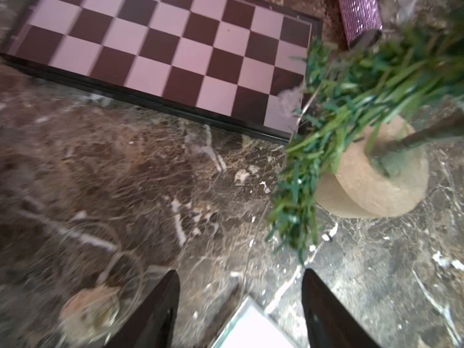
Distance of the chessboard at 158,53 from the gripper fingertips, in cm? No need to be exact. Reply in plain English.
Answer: The chessboard at 158,53 sits 19 cm from the gripper's fingertips.
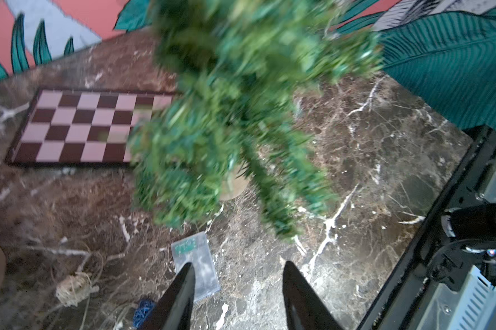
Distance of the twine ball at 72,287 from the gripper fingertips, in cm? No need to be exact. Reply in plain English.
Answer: The twine ball at 72,287 sits 27 cm from the gripper's fingertips.
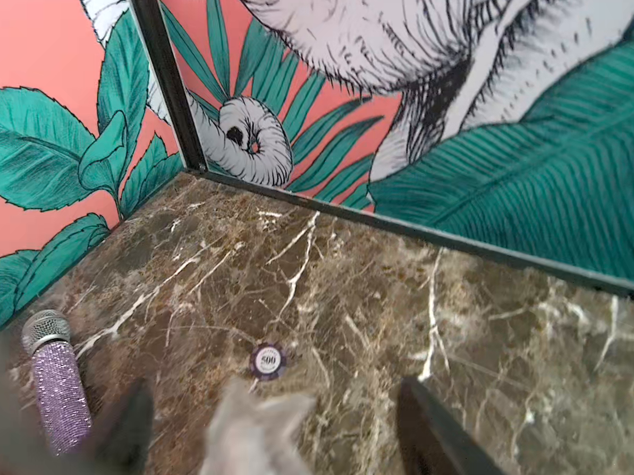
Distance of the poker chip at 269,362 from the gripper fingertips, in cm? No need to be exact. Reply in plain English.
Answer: The poker chip at 269,362 sits 31 cm from the gripper's fingertips.
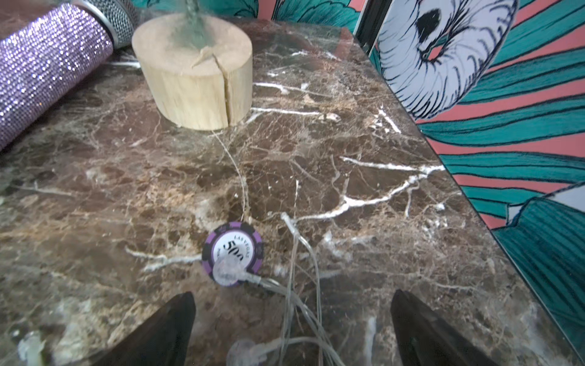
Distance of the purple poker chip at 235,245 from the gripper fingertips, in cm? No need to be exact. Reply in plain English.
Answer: The purple poker chip at 235,245 sits 6 cm from the gripper's fingertips.
